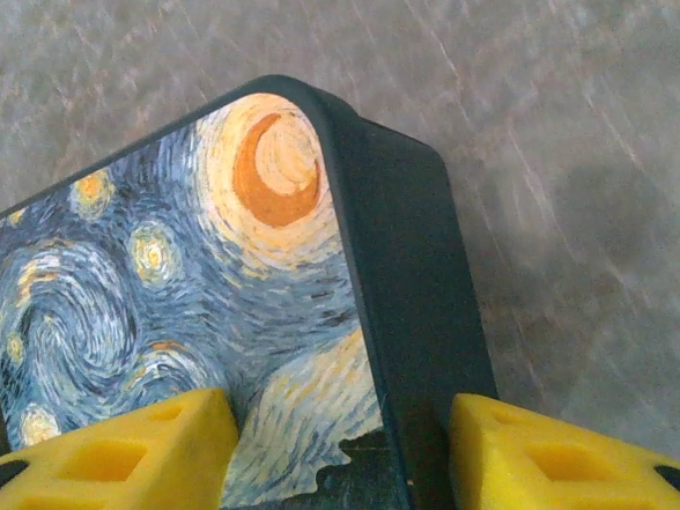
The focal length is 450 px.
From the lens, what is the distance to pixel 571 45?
12.1cm

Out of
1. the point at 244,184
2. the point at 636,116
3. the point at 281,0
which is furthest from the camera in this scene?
the point at 281,0

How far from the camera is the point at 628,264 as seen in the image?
0.12 meters

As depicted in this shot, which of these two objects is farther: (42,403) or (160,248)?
(42,403)

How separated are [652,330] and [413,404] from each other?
79 millimetres

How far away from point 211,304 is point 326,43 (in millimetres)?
110

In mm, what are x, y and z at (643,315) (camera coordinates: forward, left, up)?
(119, -80, -16)

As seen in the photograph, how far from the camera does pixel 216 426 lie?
0.284ft

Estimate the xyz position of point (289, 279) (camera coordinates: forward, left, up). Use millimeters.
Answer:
(83, 9, -4)

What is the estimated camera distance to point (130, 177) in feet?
0.33

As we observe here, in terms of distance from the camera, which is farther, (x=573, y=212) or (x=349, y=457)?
(x=573, y=212)

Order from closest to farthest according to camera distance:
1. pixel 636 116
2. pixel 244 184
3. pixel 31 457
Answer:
pixel 31 457
pixel 244 184
pixel 636 116

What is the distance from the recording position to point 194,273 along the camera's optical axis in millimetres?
93

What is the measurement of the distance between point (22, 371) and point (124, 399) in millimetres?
44

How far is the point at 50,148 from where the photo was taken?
245 mm

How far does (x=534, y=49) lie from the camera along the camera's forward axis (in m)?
0.13

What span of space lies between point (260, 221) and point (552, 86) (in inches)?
3.67

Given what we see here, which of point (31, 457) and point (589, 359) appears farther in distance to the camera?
point (589, 359)

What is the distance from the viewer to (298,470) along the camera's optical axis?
0.273 feet

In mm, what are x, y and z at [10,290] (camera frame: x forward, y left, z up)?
(128, 94, -10)

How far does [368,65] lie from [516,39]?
0.155 ft

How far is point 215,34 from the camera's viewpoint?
181 mm
